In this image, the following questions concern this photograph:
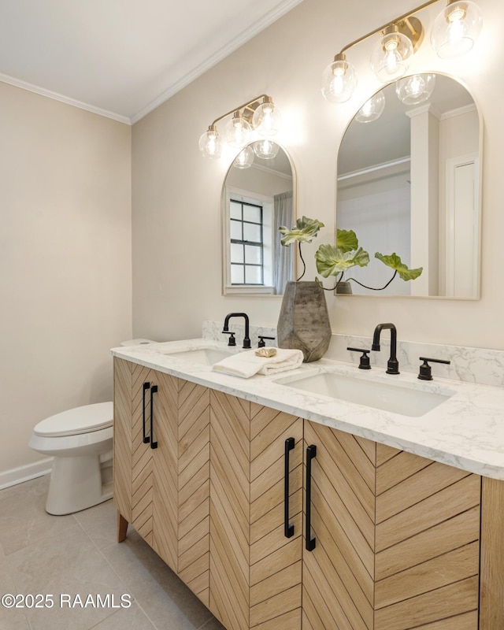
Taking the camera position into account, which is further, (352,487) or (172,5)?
(172,5)

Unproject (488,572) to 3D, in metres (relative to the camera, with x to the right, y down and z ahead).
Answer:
(0.39, 0.43, 0.60)

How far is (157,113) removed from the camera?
2.53 m

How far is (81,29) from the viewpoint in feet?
6.09

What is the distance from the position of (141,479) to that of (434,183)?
5.29 feet

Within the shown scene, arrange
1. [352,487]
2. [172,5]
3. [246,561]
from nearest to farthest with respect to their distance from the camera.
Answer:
1. [352,487]
2. [246,561]
3. [172,5]

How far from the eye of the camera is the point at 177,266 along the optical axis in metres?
2.37

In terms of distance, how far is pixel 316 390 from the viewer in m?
1.31

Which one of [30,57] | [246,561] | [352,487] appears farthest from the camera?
[30,57]

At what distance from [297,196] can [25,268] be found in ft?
6.06

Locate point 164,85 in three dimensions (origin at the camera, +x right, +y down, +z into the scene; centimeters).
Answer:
(-56, -148, 234)

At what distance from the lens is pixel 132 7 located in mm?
1722

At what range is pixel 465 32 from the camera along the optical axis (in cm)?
107

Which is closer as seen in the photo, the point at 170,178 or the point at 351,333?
the point at 351,333

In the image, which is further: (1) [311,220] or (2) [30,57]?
(2) [30,57]

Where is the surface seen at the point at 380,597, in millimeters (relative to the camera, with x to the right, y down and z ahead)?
(262, 575, 736)

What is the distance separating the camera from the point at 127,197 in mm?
2826

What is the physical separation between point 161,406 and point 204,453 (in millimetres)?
310

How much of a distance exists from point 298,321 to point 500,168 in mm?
801

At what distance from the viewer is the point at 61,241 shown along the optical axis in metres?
2.51

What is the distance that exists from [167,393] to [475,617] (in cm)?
104

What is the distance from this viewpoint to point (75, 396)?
2588mm

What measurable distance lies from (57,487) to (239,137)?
2089mm
